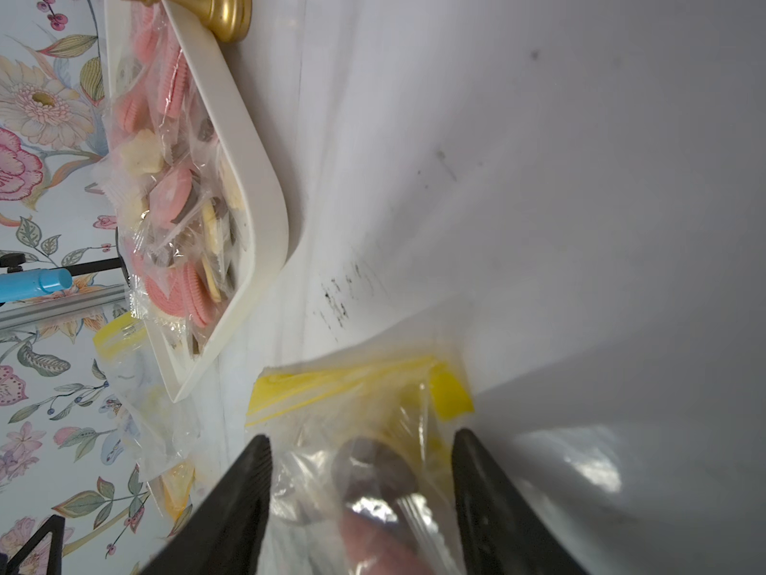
Prompt: Would the white tray at pixel [261, 260] remain out ahead of the end effector after it moves 9.7 centimetres forward? Yes or no?
Response: no

Prompt: which way to nudge the arm for the white tray at pixel [261, 260], left or right
Response: left

Prompt: Vertical offset of the white tray at pixel [261, 260] w.r.t. gripper axis, tool frame. Answer in cm. A rough figure will do. Spell it out.
Response: up: four centimetres

